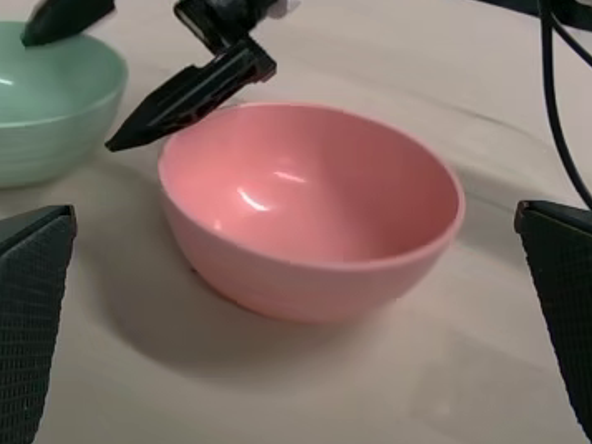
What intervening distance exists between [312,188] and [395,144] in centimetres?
5.1

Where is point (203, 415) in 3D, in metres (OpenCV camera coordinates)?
(-0.034, 0.070, 0.242)

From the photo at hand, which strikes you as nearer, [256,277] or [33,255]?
[33,255]

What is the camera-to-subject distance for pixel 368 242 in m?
0.324

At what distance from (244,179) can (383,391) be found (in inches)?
5.11

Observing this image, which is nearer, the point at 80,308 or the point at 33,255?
the point at 33,255

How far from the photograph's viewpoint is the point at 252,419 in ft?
0.802

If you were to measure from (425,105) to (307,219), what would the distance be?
0.205 m

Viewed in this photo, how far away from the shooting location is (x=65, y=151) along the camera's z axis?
0.302m

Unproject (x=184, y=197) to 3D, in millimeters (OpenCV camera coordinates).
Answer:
(-52, -11, 302)

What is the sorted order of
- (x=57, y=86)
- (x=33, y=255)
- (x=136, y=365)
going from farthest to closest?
(x=57, y=86)
(x=136, y=365)
(x=33, y=255)

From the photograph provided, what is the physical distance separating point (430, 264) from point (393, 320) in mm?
44

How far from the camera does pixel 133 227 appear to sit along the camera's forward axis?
12.35 inches

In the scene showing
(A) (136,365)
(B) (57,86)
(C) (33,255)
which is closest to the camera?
(C) (33,255)

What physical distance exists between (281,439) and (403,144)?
15.4 cm

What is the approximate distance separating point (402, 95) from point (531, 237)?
0.419 m

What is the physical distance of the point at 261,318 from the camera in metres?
0.284

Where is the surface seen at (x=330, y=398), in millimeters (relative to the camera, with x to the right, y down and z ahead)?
(13, 68, 260)

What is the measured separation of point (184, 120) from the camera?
295mm

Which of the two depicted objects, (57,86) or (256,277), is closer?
(256,277)

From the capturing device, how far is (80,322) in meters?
0.262

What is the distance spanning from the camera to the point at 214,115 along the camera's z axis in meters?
0.317

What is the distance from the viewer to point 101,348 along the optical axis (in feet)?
0.835
